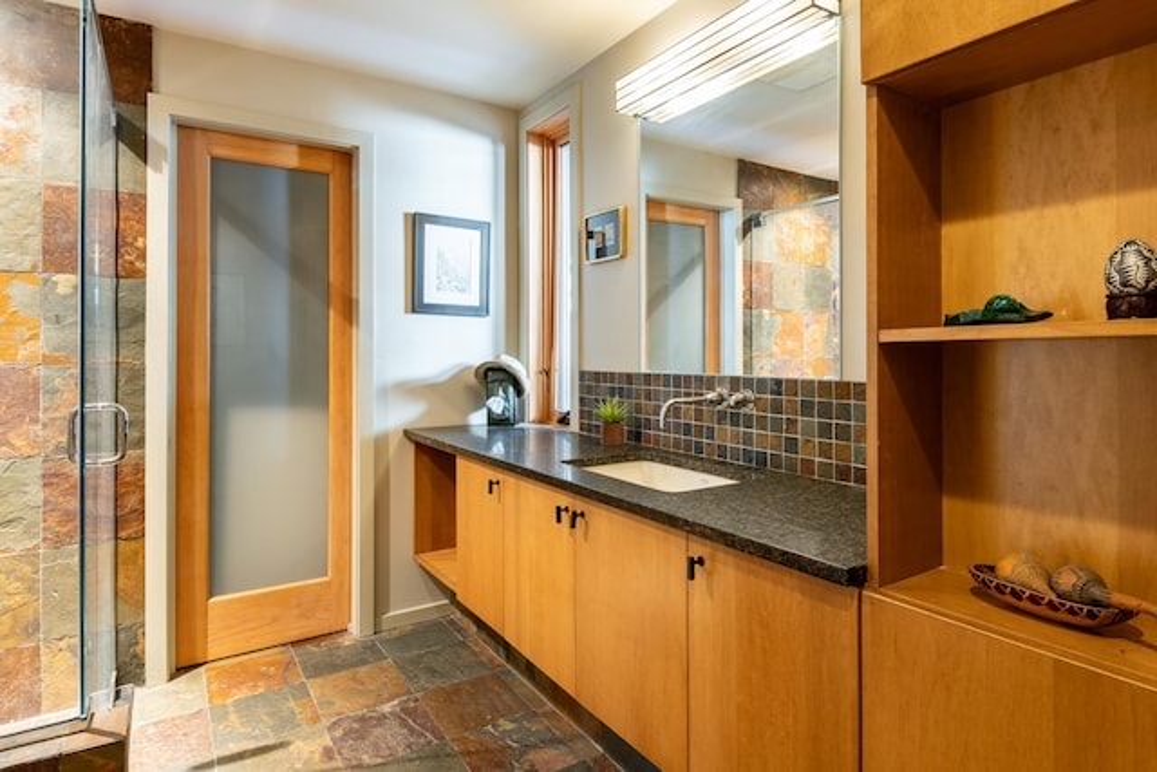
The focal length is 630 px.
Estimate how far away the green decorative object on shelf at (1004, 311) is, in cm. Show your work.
Endpoints: (944, 319), (1053, 314)
True span ≈ 17.8 cm
Apparent span = sqrt((1053 - 944)^2 + (319 - 314)^2) = 109 px
Distance = focal length * true span / apparent span = 630 * 17.8 / 109 = 102.9 cm
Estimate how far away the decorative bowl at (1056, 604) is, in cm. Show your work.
Endpoints: (968, 567), (1126, 621)
True span ≈ 25.2 cm
Apparent span = sqrt((1126 - 968)^2 + (621 - 567)^2) = 167 px
Distance = focal length * true span / apparent span = 630 * 25.2 / 167 = 95.1 cm
